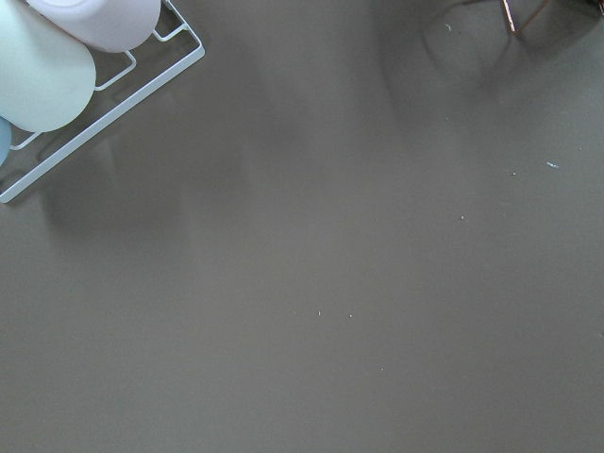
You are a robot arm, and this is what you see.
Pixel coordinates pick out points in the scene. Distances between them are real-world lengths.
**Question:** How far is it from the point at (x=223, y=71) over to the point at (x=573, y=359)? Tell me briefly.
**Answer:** Roughly 39.9 cm.

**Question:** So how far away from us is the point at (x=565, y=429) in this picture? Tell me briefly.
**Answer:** Estimated at 36.8 cm.

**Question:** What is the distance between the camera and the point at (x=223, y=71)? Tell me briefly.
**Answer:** That's 40.2 cm.

